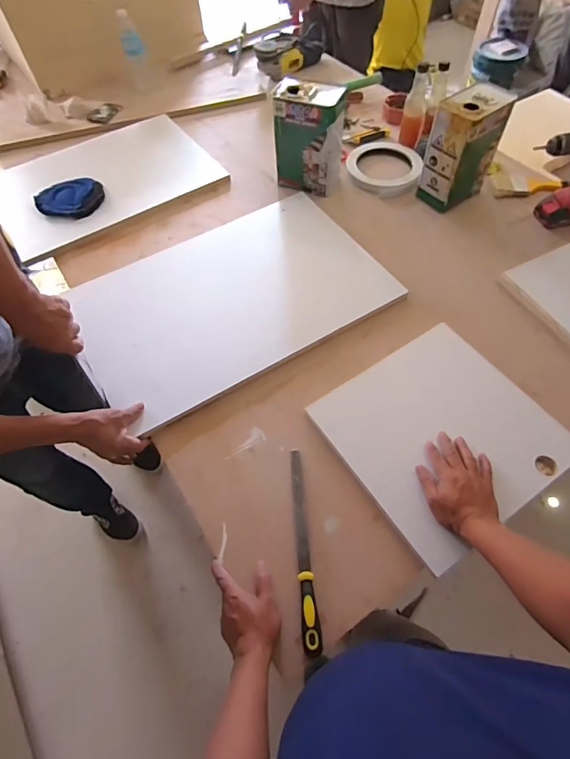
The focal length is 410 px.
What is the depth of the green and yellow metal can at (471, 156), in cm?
98.6
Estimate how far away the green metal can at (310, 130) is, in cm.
103.7
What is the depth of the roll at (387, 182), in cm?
111.6
